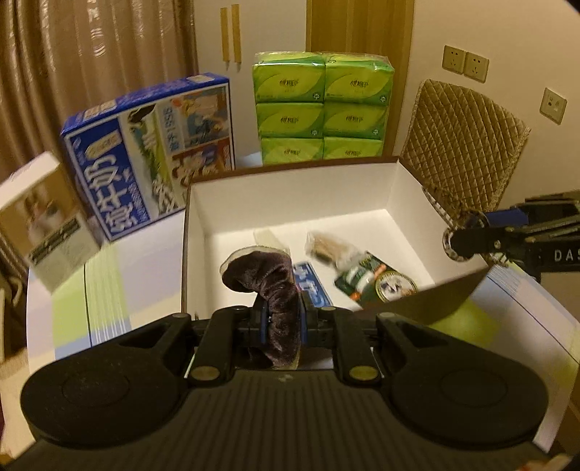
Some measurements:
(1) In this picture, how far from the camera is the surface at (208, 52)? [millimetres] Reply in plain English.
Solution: In camera coordinates, the surface at (208, 52) has a depth of 933 millimetres.
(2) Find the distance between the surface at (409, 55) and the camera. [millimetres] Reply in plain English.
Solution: Relative to the camera, the surface at (409, 55) sits at a depth of 780 millimetres.
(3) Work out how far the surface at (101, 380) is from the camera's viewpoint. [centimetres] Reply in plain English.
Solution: Looking through the camera, the surface at (101, 380) is about 4.7 centimetres away.
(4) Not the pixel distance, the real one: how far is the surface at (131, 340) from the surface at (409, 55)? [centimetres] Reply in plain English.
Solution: The direct distance between the surface at (131, 340) and the surface at (409, 55) works out to 110.9 centimetres.
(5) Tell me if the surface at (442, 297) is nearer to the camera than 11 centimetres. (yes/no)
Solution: No.
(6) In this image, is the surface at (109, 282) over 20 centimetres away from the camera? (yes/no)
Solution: Yes.
